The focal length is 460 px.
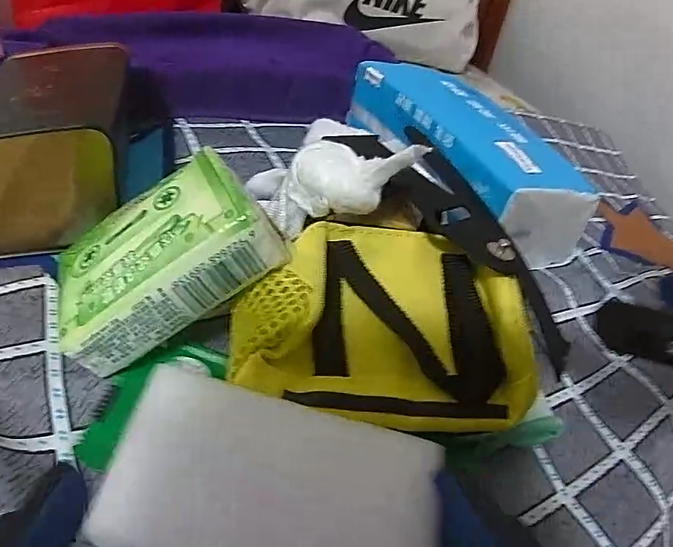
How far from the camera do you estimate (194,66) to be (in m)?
0.271

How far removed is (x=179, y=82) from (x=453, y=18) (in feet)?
1.427

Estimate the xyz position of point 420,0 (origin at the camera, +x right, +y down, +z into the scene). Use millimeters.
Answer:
(119, -348, 502)

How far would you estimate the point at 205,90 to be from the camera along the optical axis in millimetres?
280

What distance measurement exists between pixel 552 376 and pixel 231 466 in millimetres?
165

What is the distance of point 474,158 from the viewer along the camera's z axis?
0.722 feet

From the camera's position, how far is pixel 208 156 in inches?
5.84

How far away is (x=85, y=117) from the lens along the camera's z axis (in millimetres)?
151

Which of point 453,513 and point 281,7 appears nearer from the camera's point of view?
point 453,513

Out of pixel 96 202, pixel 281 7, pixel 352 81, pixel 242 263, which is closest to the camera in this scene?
pixel 242 263

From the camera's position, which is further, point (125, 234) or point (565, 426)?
point (565, 426)

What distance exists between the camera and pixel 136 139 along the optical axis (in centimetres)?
25.7

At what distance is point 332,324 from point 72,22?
0.438 metres

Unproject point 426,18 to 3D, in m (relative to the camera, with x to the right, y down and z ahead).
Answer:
(0.126, -0.326, 0.515)

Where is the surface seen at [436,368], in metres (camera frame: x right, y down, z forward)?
(0.033, 0.030, 0.144)

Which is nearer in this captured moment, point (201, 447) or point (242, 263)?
point (201, 447)

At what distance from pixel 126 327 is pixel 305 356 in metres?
0.055

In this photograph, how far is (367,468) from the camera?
105 mm

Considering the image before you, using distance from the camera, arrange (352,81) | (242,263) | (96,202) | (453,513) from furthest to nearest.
(352,81) > (96,202) > (242,263) > (453,513)

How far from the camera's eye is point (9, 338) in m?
0.137

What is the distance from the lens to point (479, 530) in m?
0.080

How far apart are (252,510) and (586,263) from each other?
0.879 ft

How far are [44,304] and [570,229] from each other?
0.274m
